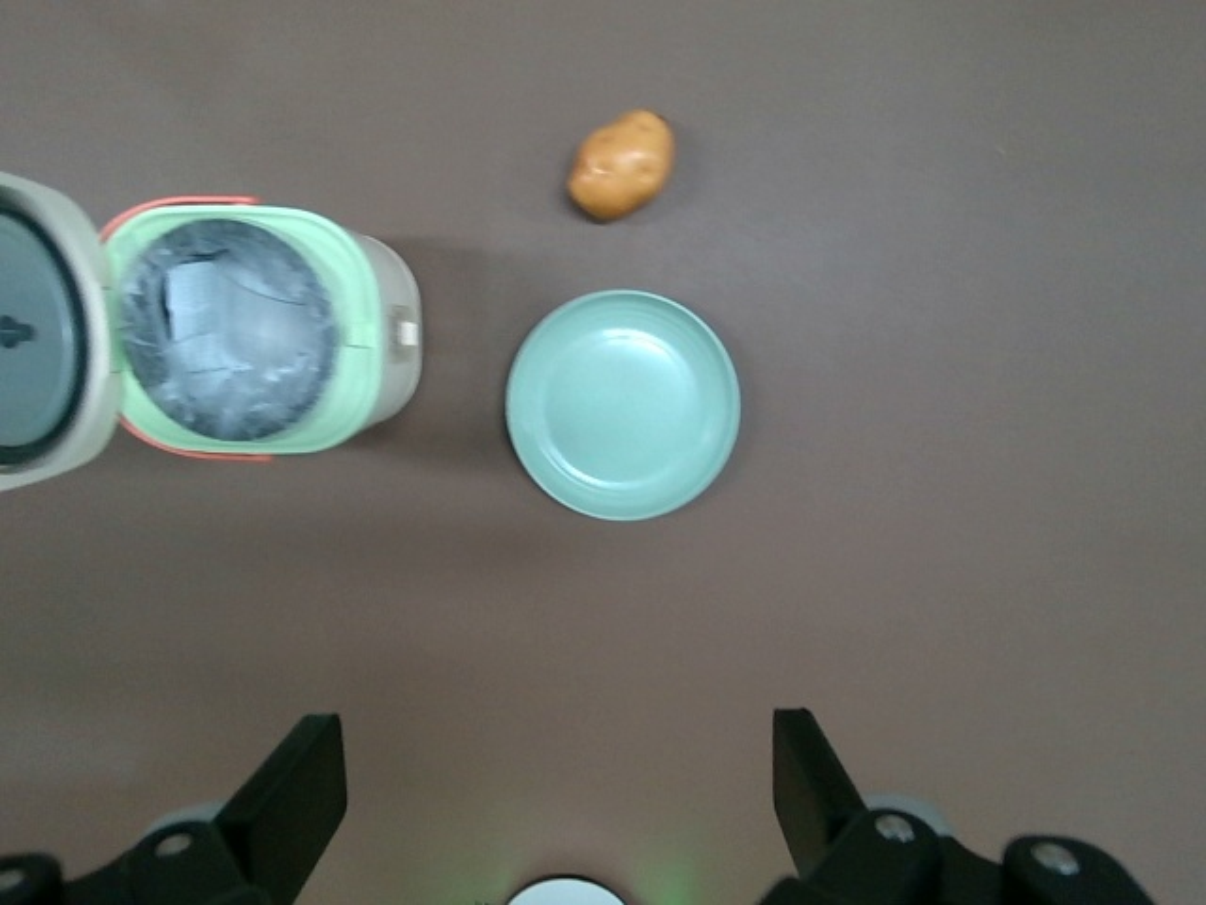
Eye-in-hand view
If someone wrote a minus sign in front of their answer for the length of the pale green plate at x=622, y=387 minus the length of the orange-brown potato, did they err? -> yes
Which would need the smaller protective sleeve, the orange-brown potato or the pale green plate at x=622, y=387? -> the orange-brown potato
